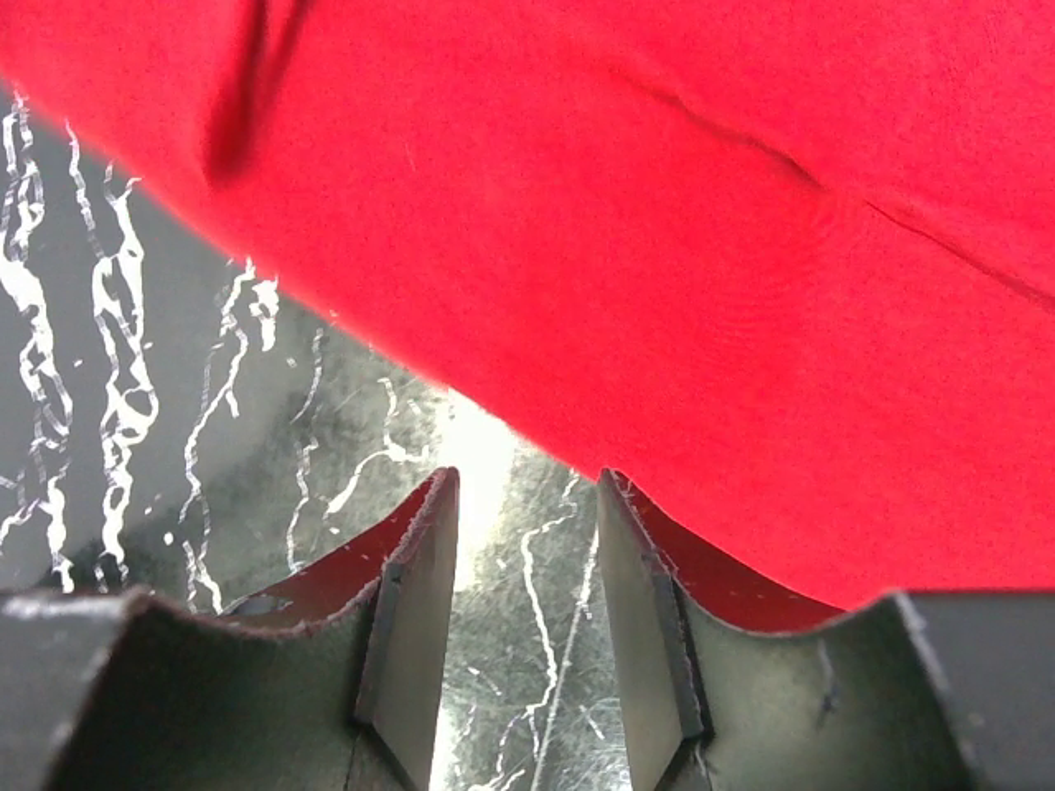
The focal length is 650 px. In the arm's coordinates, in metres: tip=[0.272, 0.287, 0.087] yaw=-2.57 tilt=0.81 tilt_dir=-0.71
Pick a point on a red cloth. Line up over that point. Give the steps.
Red cloth: pixel (731, 246)
Where the gripper would land: (591, 440)
Error right in the picture ~ 0.043 m
Error up in the picture ~ 0.060 m
Picture right, in the arm's axes = (cos(yaw), sin(yaw)) = (cos(-2.57), sin(-2.57)) = (-0.841, -0.541)
Picture up, in the arm's axes = (-sin(yaw), cos(yaw)) = (0.541, -0.841)
Move = error right * picture right + error up * picture up = 0.043 * (-0.841, -0.541) + 0.060 * (0.541, -0.841) = (-0.004, -0.074) m
Goal = tip + move = (0.272, 0.287) + (-0.004, -0.074) = (0.268, 0.213) m
Length of the move = sqrt((-0.004)**2 + (-0.074)**2) = 0.074 m
Lined up before moving (within 0.02 m)? 0.074 >= 0.02, so no
